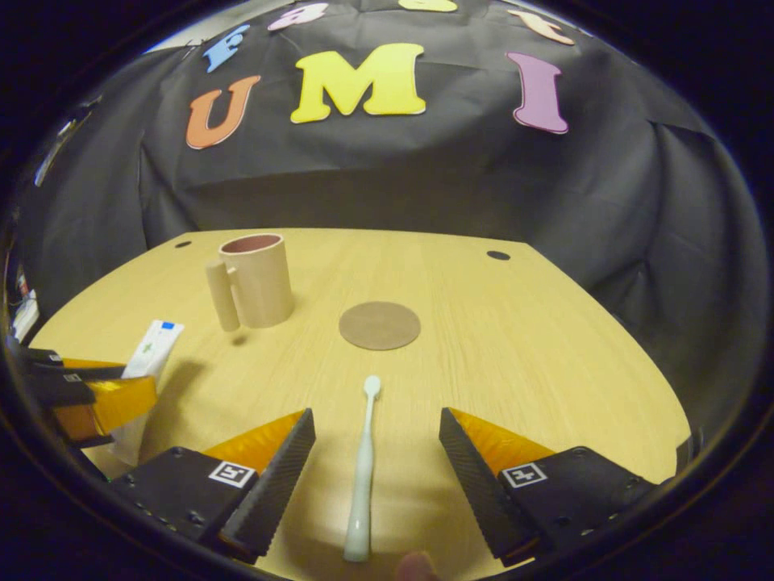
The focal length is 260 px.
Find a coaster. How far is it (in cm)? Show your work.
Pixel: (380, 325)
Endpoints: (339, 326), (420, 326)
Apparent size = 420 − 339 = 81 px
Physical size ≈ 9.1 cm
Distance from the camera = focal length × physical size ÷ apparent size = 260 × 9.1 ÷ 81 = 29.2 cm
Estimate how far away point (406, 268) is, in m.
0.445
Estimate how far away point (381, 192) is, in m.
0.635
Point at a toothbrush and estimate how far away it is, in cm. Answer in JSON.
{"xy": [363, 476], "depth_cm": 12.3}
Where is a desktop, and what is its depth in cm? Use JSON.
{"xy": [548, 363], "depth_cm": 22.3}
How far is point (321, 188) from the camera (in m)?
0.645
